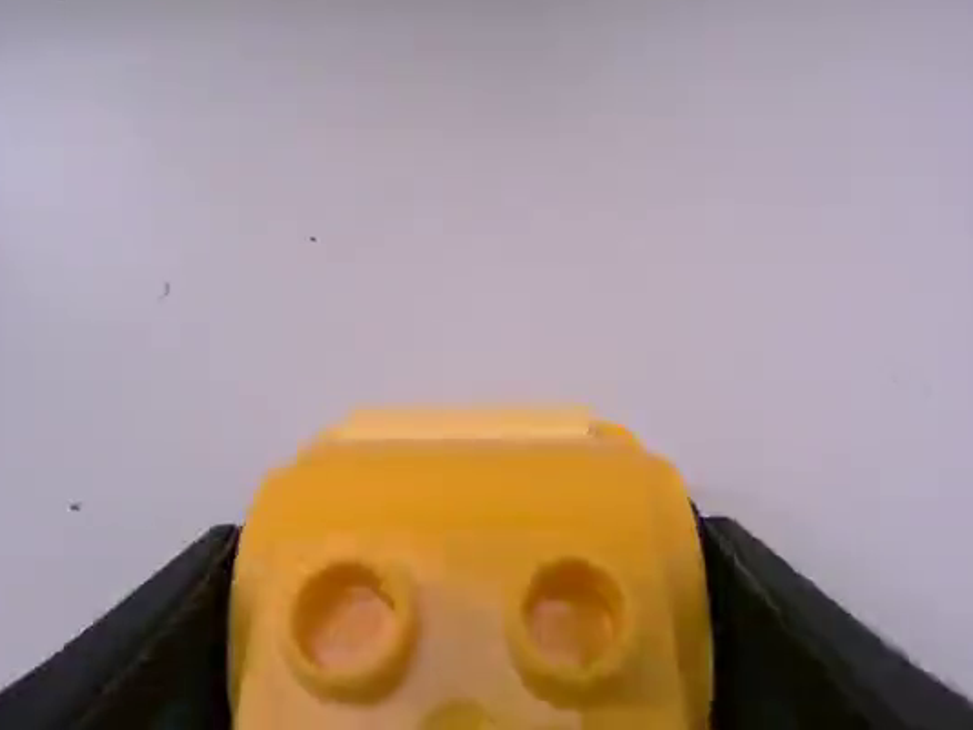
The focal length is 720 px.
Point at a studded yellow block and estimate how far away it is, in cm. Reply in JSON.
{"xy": [449, 570], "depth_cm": 7.2}
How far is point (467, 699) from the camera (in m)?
0.066
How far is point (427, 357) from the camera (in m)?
0.140
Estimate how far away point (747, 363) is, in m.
0.137
